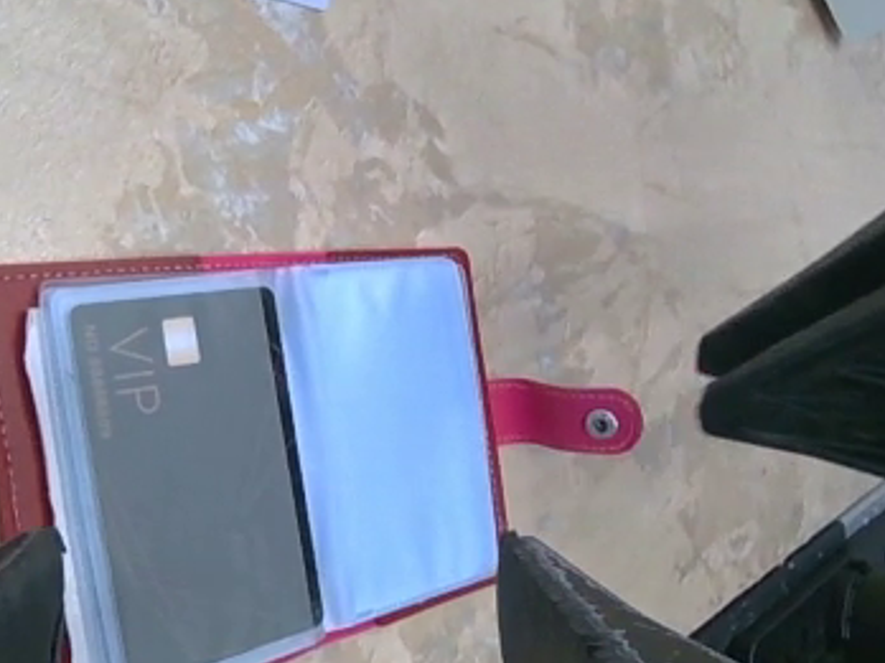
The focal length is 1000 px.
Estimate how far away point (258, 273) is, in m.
0.25
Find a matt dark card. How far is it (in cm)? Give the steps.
Location: (189, 415)
Edges: (169, 298), (226, 660)
Size in the image = √((226 - 169)² + (660 - 298)²) = 366 px
Physical size ≈ 8.5 cm
Depth = focal length × physical size / size in the image = 1000 × 8.5 / 366 = 23.2 cm
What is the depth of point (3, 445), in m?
0.21
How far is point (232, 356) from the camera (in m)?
0.24
